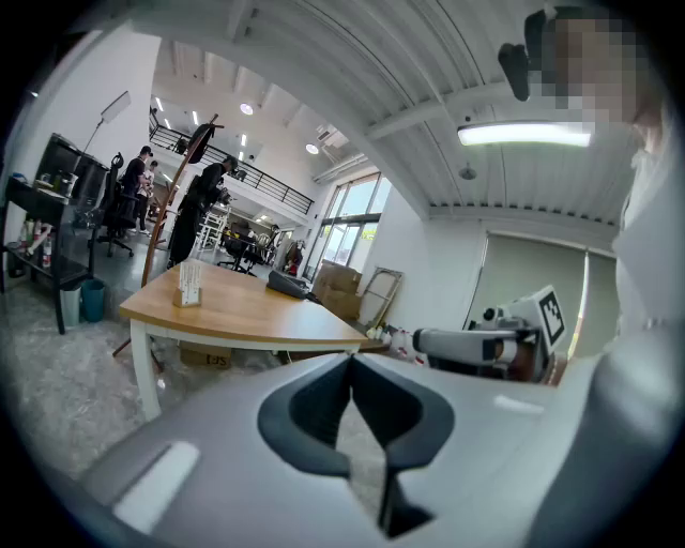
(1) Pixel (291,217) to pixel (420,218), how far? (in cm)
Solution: Looks like 523 cm.
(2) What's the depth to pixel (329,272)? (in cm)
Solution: Around 338 cm.
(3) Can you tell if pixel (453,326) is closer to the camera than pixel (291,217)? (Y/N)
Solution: Y
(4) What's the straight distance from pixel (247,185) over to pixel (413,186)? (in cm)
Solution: About 578 cm apart.
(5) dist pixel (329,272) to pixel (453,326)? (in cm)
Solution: Best guess: 251 cm.
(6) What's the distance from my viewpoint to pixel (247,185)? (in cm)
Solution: Somewhere near 504 cm.
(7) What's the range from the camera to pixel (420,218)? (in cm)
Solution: The depth is 307 cm.
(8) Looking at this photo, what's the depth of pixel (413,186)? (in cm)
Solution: I'd say 235 cm.
